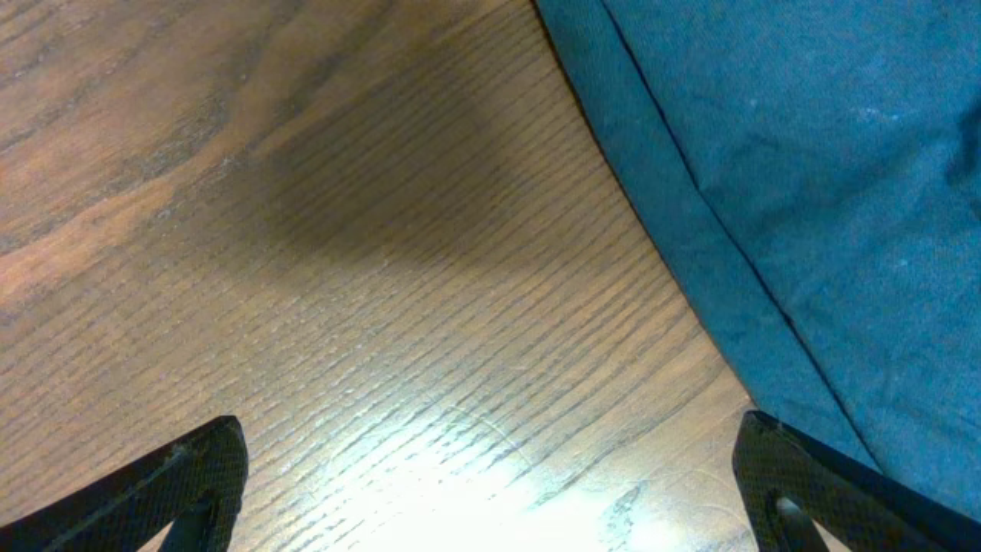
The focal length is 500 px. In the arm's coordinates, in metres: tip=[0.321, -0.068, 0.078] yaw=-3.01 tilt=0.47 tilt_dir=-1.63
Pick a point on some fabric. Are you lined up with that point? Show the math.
Fabric: pixel (785, 112)
Going straight down, the gripper lands at: (463, 377)
Offset right in the image ~ 0.117 m
Offset up in the image ~ 0.099 m
Image right, in the arm's axes = (cos(yaw), sin(yaw)) = (cos(-3.01), sin(-3.01)) = (-0.991, -0.131)
Image up, in the arm's axes = (-sin(yaw), cos(yaw)) = (0.131, -0.991)
Move = offset right * image right + offset up * image up = 0.117 * (-0.991, -0.131) + 0.099 * (0.131, -0.991) = (-0.103, -0.113) m
New position = tip + move = (0.321, -0.068) + (-0.103, -0.113) = (0.218, -0.181) m
Length of the move = sqrt((-0.103)**2 + (-0.113)**2) = 0.153 m
Lined up (within 0.02 m)? 0.153 >= 0.02, so no
